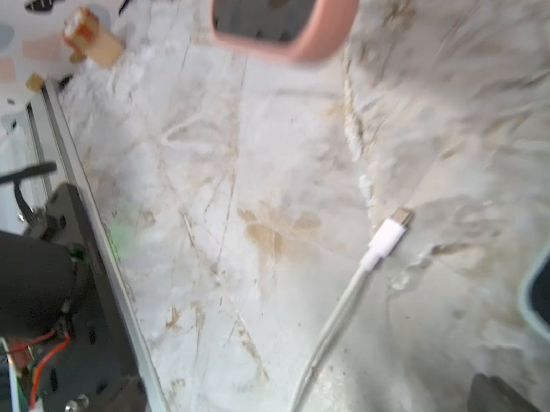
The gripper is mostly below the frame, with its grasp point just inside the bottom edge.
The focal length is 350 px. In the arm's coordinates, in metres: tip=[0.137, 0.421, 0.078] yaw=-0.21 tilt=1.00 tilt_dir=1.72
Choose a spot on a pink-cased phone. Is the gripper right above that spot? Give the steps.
Pink-cased phone: pixel (320, 39)
Spot straight below the gripper: (382, 389)
Gap right in the picture: about 0.025 m, ignoring height (the point only appears left of the landing spot because of the viewpoint)
Gap up in the picture: about 0.069 m
Picture right, in the arm's axes = (cos(yaw), sin(yaw)) = (cos(-0.21), sin(-0.21)) = (0.978, -0.208)
Picture up, in the arm's axes = (-sin(yaw), cos(yaw)) = (0.208, 0.978)
Move = gap right * picture right + gap up * picture up = 0.025 * (0.978, -0.208) + 0.069 * (0.208, 0.978) = (0.039, 0.062) m
New position = tip + move = (0.137, 0.421) + (0.039, 0.062) = (0.176, 0.483) m
Distance to move = sqrt(0.039^2 + 0.062^2) = 0.073 m
Lined up (within 0.02 m)? 0.073 >= 0.02, so no
